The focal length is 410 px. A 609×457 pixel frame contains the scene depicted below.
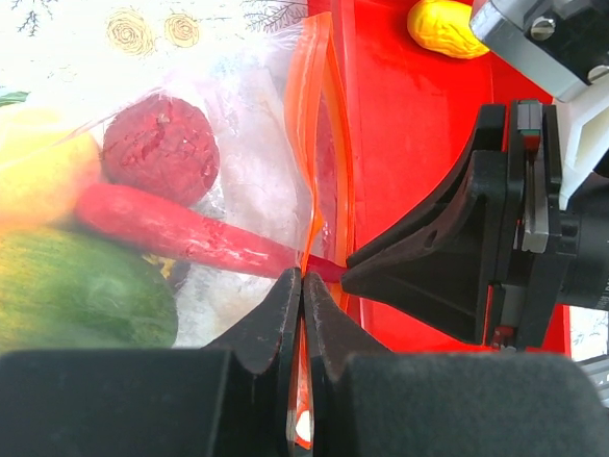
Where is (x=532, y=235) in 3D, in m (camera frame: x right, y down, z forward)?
(0.072, 0.002, 0.127)

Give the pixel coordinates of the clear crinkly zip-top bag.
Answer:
(256, 154)

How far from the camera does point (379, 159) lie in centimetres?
40.7

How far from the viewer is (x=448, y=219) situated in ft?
0.532

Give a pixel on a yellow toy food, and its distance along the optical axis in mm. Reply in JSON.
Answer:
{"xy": [449, 27], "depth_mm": 398}

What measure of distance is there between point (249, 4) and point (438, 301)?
0.288m

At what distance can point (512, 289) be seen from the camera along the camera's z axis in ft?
0.529

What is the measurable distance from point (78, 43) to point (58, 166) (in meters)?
0.129

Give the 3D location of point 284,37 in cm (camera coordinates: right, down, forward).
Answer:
(-1.7, -16.8, 35.9)

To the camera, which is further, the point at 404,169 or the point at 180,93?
the point at 404,169

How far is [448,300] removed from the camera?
19.2 centimetres

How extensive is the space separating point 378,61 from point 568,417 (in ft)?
1.381

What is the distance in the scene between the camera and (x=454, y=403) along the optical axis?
1.17 inches

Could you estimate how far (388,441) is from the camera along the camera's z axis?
2.8cm

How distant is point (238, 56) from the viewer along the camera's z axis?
1.109 feet

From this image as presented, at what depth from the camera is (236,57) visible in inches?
13.26

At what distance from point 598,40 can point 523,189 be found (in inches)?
1.93

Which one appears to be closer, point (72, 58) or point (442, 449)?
point (442, 449)

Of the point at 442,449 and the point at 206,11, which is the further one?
the point at 206,11
